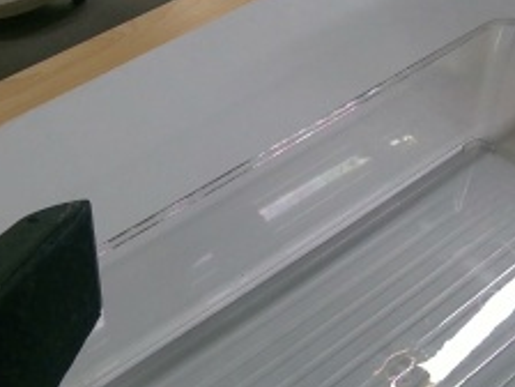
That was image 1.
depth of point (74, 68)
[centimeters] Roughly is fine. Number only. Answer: 43
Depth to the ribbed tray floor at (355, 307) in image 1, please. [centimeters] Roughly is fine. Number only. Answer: 23
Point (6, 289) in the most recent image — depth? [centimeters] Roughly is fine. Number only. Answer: 7
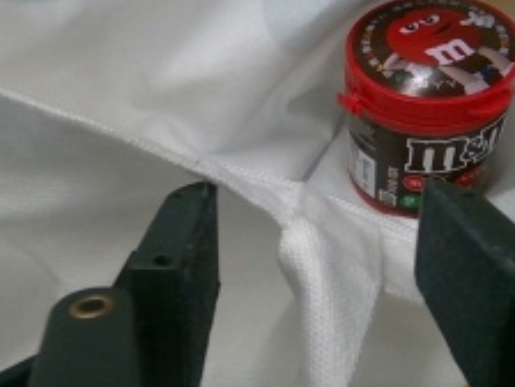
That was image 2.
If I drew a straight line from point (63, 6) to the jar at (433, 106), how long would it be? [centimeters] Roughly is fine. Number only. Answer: 13
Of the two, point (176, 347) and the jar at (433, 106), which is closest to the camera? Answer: point (176, 347)
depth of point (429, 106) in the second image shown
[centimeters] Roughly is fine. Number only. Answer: 17
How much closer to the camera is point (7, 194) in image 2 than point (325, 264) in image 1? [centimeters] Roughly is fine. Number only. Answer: 13
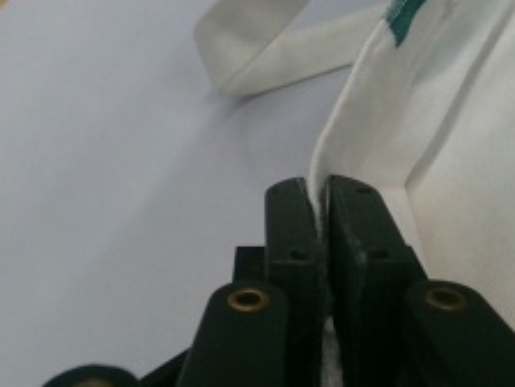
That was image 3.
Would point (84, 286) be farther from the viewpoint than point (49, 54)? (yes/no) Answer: no
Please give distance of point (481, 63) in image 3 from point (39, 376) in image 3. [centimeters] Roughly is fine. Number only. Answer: 19
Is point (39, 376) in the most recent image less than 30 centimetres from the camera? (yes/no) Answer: yes
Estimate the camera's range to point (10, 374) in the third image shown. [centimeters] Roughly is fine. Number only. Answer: 19
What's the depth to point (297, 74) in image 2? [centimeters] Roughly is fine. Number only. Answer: 22
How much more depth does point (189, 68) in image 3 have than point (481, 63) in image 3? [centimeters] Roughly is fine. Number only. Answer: 6
